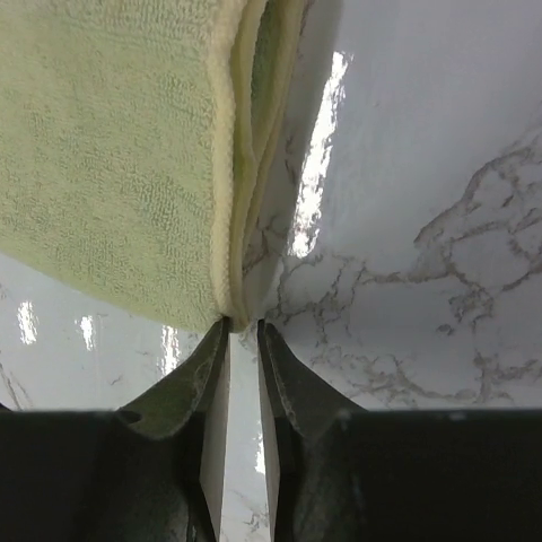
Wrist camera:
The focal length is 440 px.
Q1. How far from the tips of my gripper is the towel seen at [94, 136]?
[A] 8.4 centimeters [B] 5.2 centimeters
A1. A

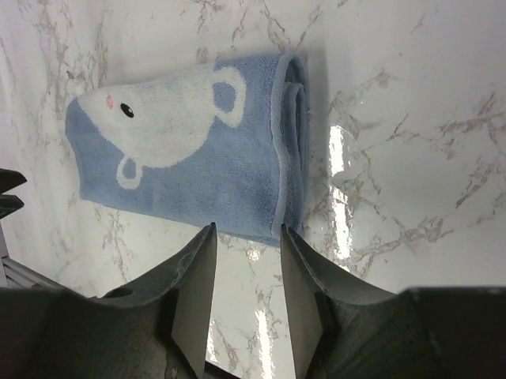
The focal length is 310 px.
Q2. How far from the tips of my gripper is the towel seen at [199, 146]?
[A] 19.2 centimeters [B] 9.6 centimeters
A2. B

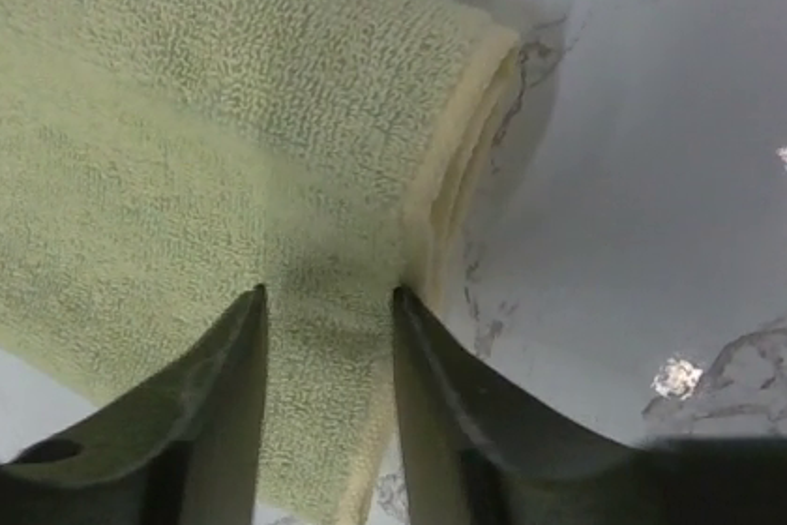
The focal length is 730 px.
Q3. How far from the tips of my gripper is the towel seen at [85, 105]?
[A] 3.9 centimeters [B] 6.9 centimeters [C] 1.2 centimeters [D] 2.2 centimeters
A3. B

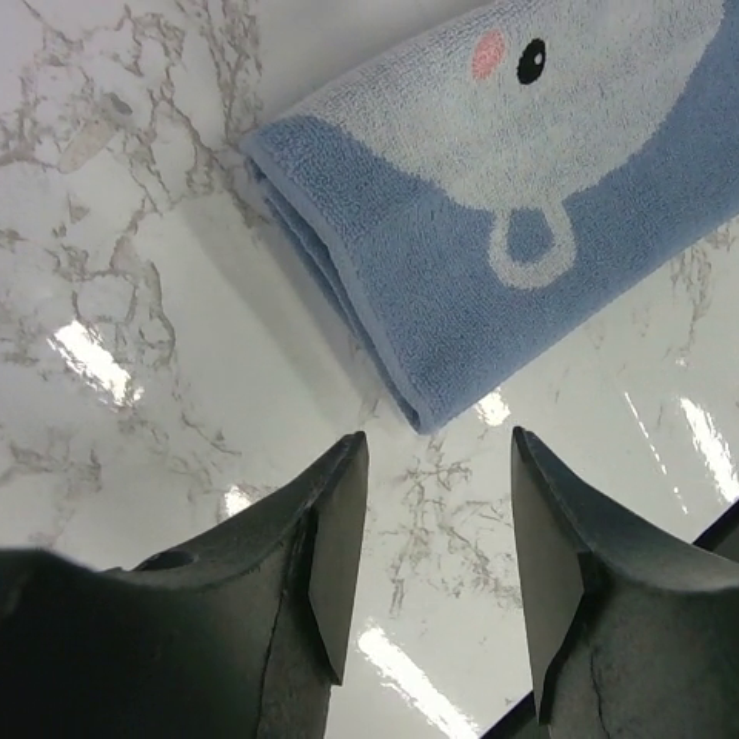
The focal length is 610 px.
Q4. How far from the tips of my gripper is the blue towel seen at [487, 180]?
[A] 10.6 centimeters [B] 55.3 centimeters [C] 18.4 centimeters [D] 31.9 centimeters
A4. A

